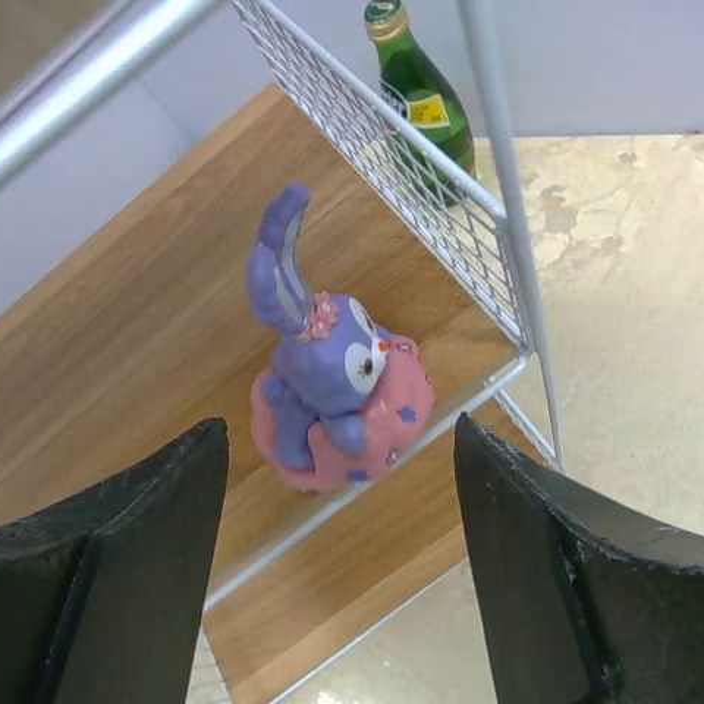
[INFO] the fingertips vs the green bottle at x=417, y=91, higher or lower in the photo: Lower
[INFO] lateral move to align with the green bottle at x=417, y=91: Right by 5cm
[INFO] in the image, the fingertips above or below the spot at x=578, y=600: Above
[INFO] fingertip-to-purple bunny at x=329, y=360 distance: 2cm
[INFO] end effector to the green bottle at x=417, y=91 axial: 34cm
